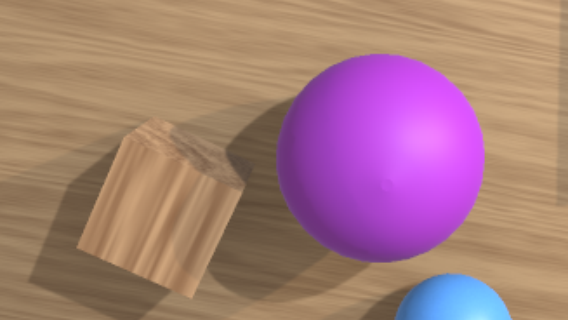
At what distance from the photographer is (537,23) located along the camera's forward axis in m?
0.257

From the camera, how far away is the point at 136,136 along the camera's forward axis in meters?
0.241

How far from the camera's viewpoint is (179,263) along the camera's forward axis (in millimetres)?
243

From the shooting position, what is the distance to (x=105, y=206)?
9.44 inches

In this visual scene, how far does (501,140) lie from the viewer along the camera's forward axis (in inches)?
10.51

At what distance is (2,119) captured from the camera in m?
0.277

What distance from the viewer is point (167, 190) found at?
0.237 meters

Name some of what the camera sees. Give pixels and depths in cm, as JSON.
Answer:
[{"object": "cube", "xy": [165, 206], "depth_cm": 23.8}, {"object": "ball", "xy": [381, 159], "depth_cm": 20.4}]
